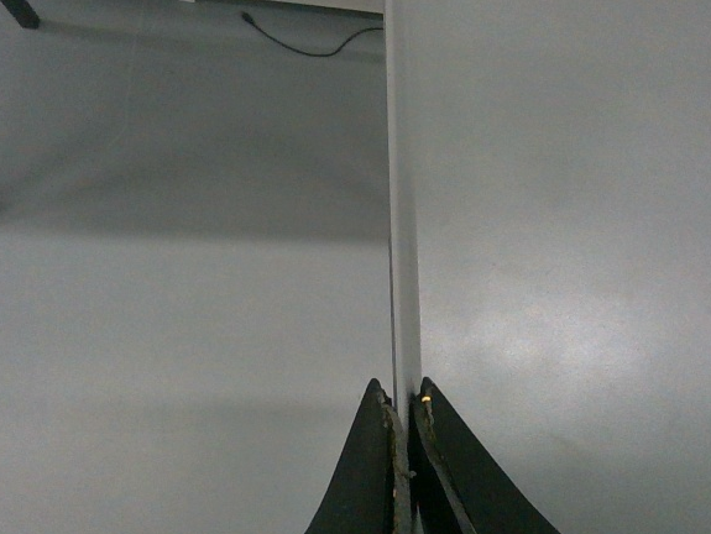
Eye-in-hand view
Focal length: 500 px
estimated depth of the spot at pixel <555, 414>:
4 inches.
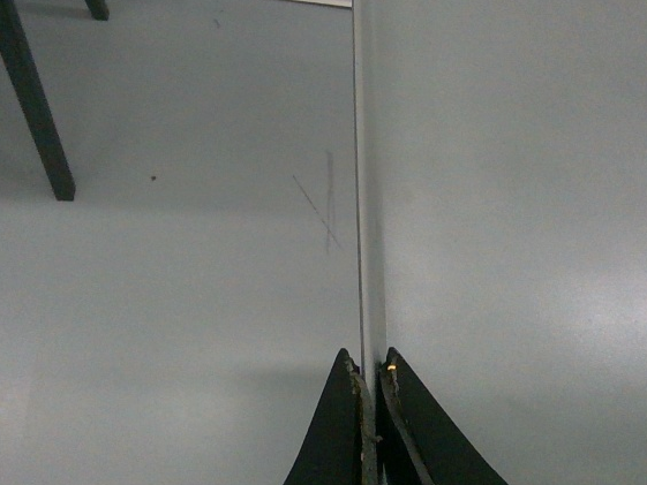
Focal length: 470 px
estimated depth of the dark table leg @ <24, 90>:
33 inches.
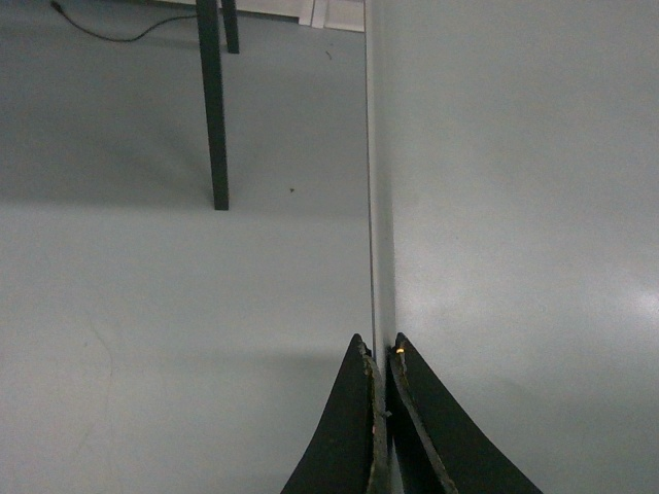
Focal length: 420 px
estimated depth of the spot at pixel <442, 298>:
4 inches.
